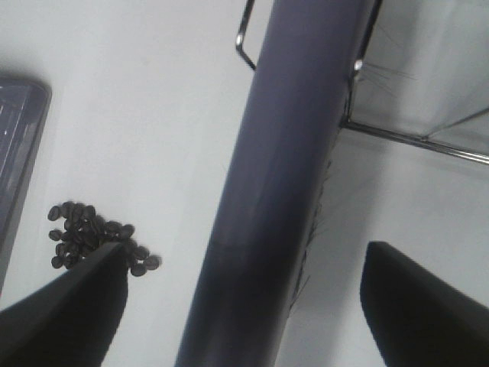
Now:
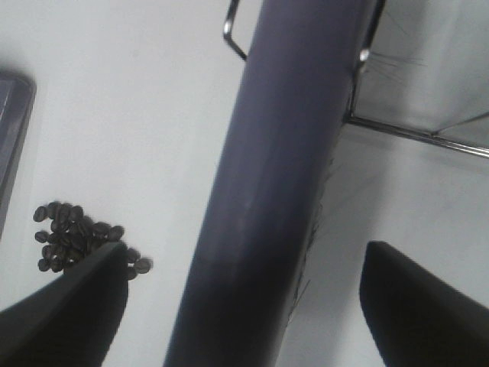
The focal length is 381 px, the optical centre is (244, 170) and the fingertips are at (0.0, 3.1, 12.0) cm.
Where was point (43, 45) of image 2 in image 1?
[58, 51]
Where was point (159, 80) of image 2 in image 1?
[169, 85]
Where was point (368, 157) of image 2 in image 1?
[364, 159]
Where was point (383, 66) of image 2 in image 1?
[376, 76]
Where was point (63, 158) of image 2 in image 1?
[77, 160]
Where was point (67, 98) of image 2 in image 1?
[81, 102]
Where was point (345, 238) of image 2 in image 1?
[343, 237]
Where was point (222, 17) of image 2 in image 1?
[235, 31]
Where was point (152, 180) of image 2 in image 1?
[161, 180]
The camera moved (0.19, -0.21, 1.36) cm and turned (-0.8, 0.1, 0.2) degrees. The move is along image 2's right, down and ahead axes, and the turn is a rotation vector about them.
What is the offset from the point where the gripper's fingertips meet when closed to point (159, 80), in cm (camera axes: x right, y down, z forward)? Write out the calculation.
Match in image 1: (169, 85)
Lens distortion: small
Without the rotation = (169, 85) rotated by (0.8, -0.1, -0.2) degrees = (168, 80)
Disparity in x = 168 − 159 = 9 px, too small to triangulate
Depth ≈ 21.7 cm
Right of the camera = (x − centre x) × depth / focal length = (159 − 244) × 21.7 / 381 = -4.8 cm
Down from the camera = (y − centre y) × depth / focal length = (80 − 170) × 21.7 / 381 = -5.1 cm
Offset = (right, down, depth) − fingertips = (-4.8, -5.1, 21.7) − (0.0, 3.1, 12.0) = (-4.8, -8.2, 9.7) cm
Between the fingers? no
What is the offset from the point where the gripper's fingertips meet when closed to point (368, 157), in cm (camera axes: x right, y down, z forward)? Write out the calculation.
Match in image 1: (364, 159)
Lens distortion: small
Without the rotation = (364, 159) rotated by (0.8, -0.1, -0.2) degrees = (363, 153)
Disparity in x = 363 − 368 = -5 px, too small to triangulate
Depth ≈ 18.8 cm
Right of the camera = (x − centre x) × depth / focal length = (368 − 244) × 18.8 / 381 = 6.1 cm
Down from the camera = (y − centre y) × depth / focal length = (157 − 170) × 18.8 / 381 = -0.6 cm
Offset = (right, down, depth) − fingertips = (6.1, -0.6, 18.8) − (0.0, 3.1, 12.0) = (6.1, -3.7, 6.8) cm
Between the fingers? no
